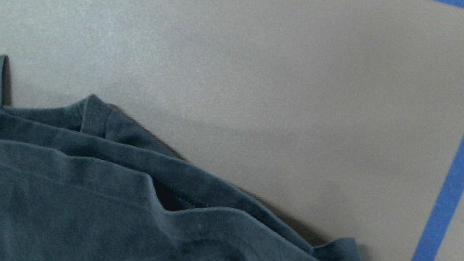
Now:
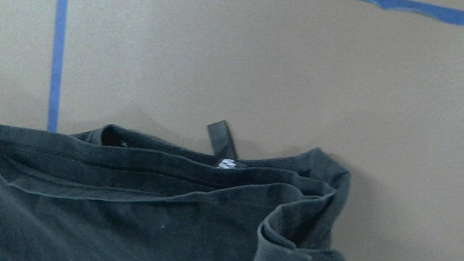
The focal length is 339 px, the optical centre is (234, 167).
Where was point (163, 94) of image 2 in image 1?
out of view
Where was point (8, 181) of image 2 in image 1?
out of view
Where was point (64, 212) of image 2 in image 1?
out of view
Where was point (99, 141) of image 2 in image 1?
out of view
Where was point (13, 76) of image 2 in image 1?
out of view
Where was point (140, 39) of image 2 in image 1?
out of view
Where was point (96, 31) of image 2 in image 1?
out of view
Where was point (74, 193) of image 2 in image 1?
out of view
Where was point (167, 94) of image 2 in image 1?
out of view
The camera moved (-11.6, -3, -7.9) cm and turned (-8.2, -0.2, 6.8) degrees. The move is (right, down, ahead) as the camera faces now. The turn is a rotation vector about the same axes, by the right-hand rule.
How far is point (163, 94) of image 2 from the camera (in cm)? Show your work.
Match in image 1: out of view, so can't triangulate
Estimated depth ~ 28.8 cm
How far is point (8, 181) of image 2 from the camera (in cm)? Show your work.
Match in image 1: out of view, so can't triangulate
Estimated depth ~ 30.5 cm
